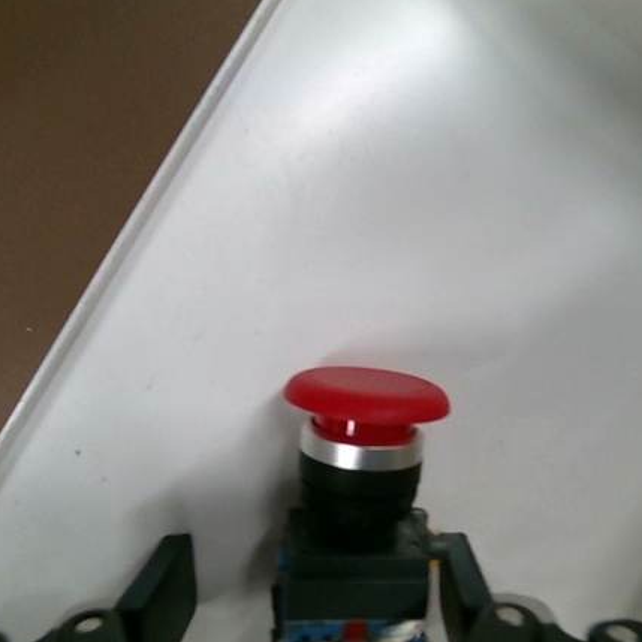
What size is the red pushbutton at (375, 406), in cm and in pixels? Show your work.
True size ≈ 3.5 cm
Edges: (297, 406), (448, 406)
Size in the image = 448 − 297 = 151 px
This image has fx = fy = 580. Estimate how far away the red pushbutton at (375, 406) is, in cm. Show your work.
Depth = focal length × true size / size in the image = 580 × 3.5 / 151 = 13.4 cm
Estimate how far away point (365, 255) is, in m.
0.151
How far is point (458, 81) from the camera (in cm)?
14.9
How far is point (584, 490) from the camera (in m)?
0.170
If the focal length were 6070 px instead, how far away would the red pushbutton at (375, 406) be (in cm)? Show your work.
Depth = focal length × true size / size in the image = 6070 × 3.5 / 151 = 140.7 cm
